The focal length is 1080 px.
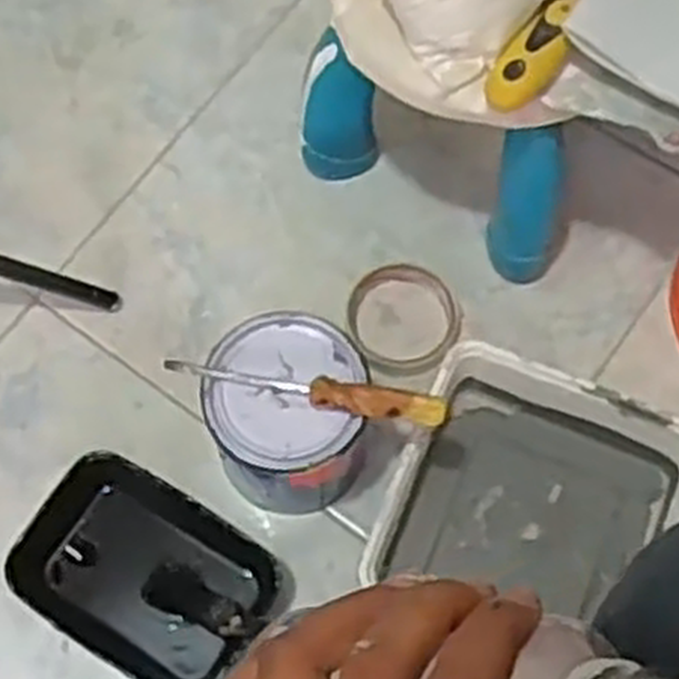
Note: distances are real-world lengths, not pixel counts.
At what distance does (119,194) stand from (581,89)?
383 mm

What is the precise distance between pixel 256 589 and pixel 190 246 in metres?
0.288

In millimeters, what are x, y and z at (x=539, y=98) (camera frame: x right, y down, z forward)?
(123, -148, 682)

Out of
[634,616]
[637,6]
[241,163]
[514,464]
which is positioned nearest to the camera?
[634,616]

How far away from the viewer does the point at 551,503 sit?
0.795 m

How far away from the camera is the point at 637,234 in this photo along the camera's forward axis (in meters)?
0.878

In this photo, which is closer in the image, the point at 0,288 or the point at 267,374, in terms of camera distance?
the point at 267,374

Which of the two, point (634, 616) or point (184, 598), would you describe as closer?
point (634, 616)

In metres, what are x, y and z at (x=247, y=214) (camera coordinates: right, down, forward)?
(-0.075, -0.101, 0.880)

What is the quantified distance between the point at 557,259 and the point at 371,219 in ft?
0.496

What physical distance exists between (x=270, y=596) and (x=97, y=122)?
16.78 inches

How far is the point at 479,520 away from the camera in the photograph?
0.793m

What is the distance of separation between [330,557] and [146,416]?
0.179m

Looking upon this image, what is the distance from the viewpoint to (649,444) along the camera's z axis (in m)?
0.768

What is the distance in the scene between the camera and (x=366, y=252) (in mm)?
859

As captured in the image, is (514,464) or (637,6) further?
(514,464)

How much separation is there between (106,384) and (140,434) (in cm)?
5.0

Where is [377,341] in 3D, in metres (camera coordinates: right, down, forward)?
(0.029, 0.001, 0.848)

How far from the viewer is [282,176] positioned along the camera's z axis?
88.8cm

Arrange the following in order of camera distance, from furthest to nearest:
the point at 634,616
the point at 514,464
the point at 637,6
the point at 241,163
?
the point at 241,163 → the point at 514,464 → the point at 637,6 → the point at 634,616

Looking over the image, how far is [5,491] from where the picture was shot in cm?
79.3

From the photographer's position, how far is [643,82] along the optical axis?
0.658 m

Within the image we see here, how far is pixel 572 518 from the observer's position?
792mm
